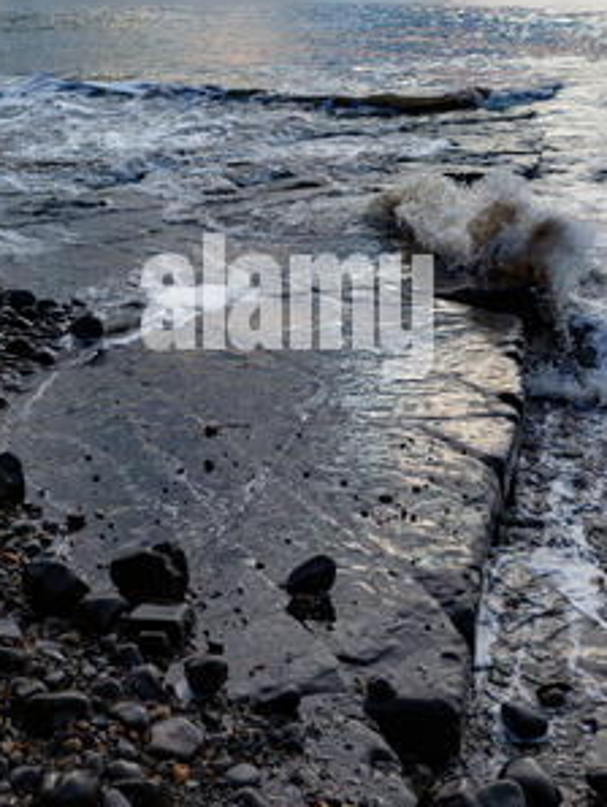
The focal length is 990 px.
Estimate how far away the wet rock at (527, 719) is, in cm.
482.8
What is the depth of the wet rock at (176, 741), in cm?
441.8
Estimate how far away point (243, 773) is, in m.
4.29
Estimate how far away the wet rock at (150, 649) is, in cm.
505.9
